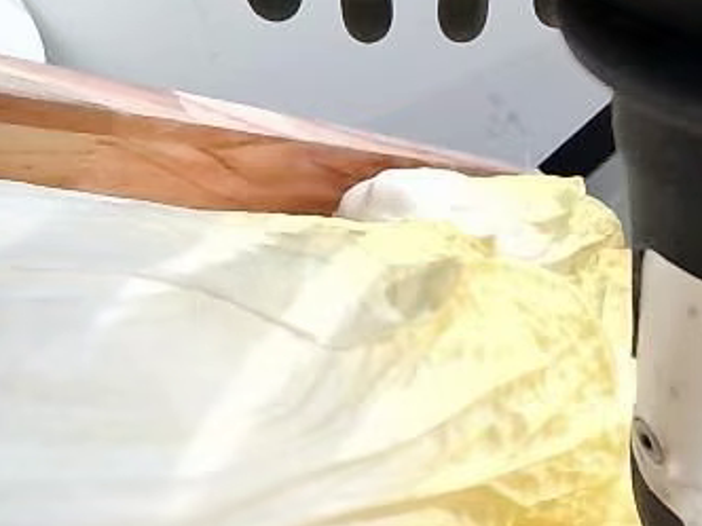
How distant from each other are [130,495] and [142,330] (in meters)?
0.043

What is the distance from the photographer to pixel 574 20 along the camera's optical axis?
0.062 meters

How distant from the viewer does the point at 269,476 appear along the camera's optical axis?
135 mm

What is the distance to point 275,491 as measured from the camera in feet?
0.441

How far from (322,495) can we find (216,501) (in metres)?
0.024

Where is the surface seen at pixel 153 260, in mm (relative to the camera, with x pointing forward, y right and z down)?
(144, -41, -1)

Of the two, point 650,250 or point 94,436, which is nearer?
point 650,250

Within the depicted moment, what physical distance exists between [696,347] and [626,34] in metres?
0.037

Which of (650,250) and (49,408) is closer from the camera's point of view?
(650,250)

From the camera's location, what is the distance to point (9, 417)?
0.094m

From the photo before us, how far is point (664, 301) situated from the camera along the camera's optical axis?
7.1 cm

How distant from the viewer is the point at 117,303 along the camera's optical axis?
0.134 metres

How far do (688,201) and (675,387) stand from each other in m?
0.026

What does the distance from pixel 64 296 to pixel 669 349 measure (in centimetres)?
10.6

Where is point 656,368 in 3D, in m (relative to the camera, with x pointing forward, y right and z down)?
(0.076, 0.037, 0.013)

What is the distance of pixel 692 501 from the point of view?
3.26 inches

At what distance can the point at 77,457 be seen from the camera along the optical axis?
0.095 m

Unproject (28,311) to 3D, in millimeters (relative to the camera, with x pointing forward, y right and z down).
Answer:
(124, -57, 8)

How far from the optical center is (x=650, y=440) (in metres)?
0.084
